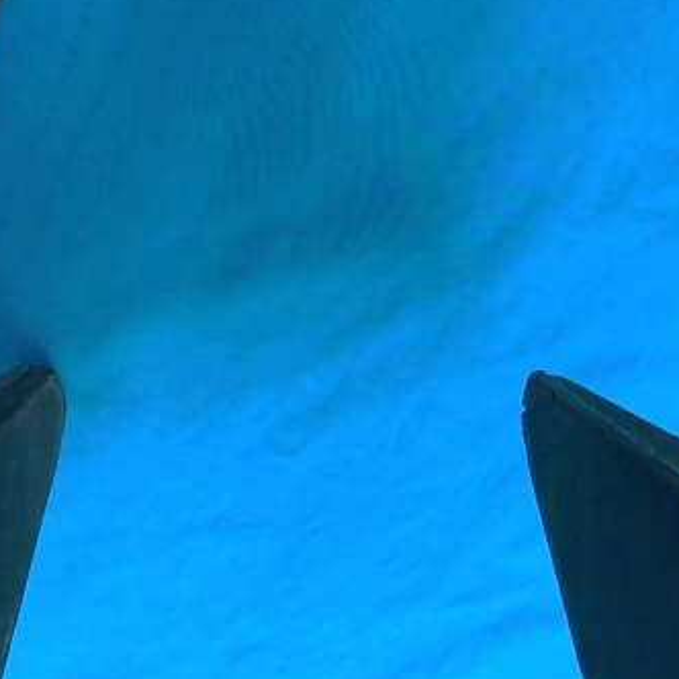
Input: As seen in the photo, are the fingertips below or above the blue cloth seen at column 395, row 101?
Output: Below
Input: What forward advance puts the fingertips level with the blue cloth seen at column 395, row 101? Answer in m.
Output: 0.040 m
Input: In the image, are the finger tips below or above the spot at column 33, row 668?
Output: Above
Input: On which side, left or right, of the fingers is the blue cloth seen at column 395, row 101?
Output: Right
